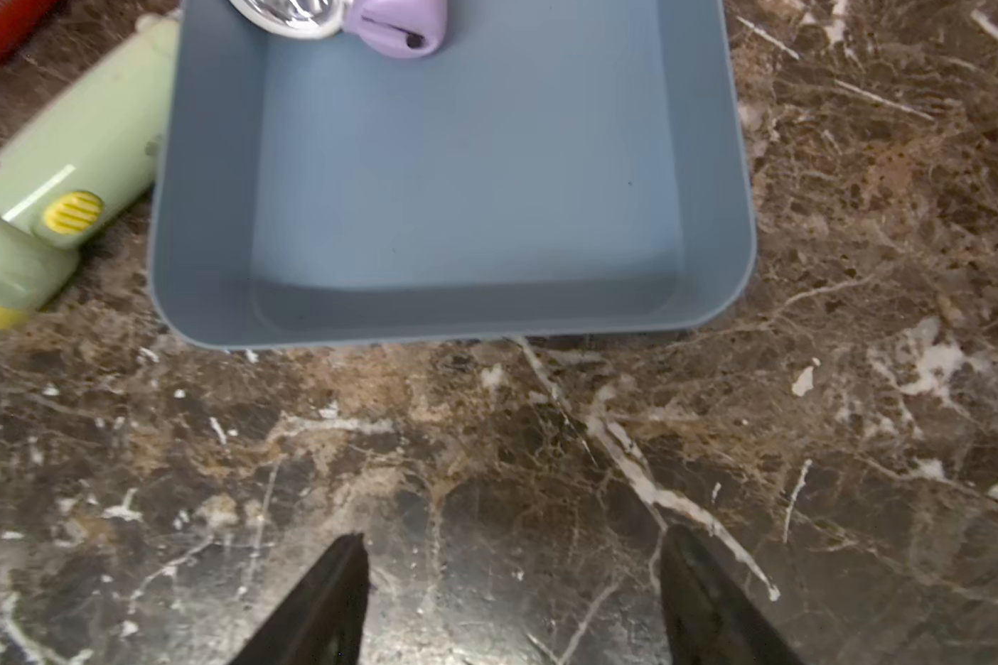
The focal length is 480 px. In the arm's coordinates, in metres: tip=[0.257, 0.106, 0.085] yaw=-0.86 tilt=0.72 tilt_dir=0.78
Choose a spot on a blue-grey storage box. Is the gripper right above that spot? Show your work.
Blue-grey storage box: at (507, 185)
Spot straight below the gripper: (526, 496)
Offset right in the picture ≈ -0.008 m
Offset up in the picture ≈ 0.109 m
Picture right, in the arm's axes = (cos(yaw), sin(yaw)) = (cos(-0.86), sin(-0.86)) = (0.652, -0.758)
Picture up, in the arm's axes = (-sin(yaw), cos(yaw)) = (0.758, 0.652)
Move = offset right × picture right + offset up × picture up = -0.008 × (0.652, -0.758) + 0.109 × (0.758, 0.652) = (0.077, 0.077) m
Goal = tip + move = (0.257, 0.106) + (0.077, 0.077) = (0.334, 0.183) m
Distance to move = √(0.077² + 0.077²) = 0.109 m
Lined up (within 0.02 m)? 0.109 ≥ 0.02, so no
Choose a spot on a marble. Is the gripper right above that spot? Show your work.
Marble: at (920, 431)
Spot straight below the gripper: (526, 496)
Offset right in the picture ≈ 0.139 m
Offset up in the picture ≈ 0.023 m
Picture right, in the arm's axes = (cos(yaw), sin(yaw)) = (cos(-0.86), sin(-0.86)) = (0.652, -0.758)
Picture up, in the arm's axes = (-sin(yaw), cos(yaw)) = (0.758, 0.652)
Move = offset right × picture right + offset up × picture up = 0.139 × (0.652, -0.758) + 0.023 × (0.758, 0.652) = (0.108, -0.090) m
Goal = tip + move = (0.257, 0.106) + (0.108, -0.090) = (0.365, 0.016) m
Distance to move = √(0.108² + (-0.090)²) = 0.141 m
Lined up (within 0.02 m)? 0.141 ≥ 0.02, so no
